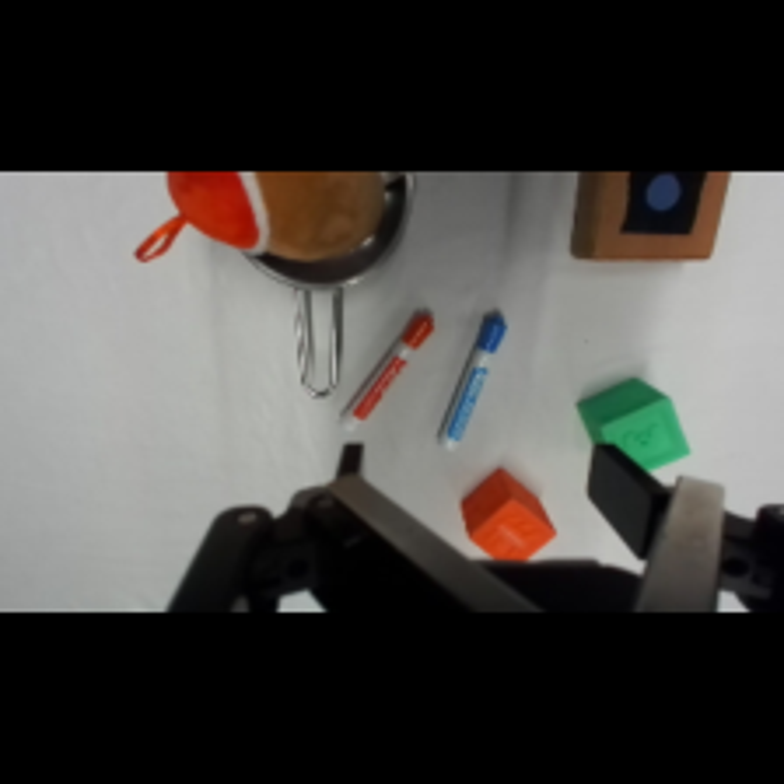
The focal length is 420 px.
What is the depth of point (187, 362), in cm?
37.5
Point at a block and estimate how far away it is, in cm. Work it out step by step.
Location: (505, 519)
Endpoints: (480, 491), (533, 551)
Size in pixels = sqrt((533 - 480)^2 + (551 - 491)^2) = 80 px
Real size ≈ 6.8 cm
Depth = focal length * real size / size in pixels = 420 * 6.8 / 80 = 35.7 cm
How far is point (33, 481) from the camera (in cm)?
42.1
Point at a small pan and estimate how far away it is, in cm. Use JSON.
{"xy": [337, 274], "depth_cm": 30.5}
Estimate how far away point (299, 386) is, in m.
0.381
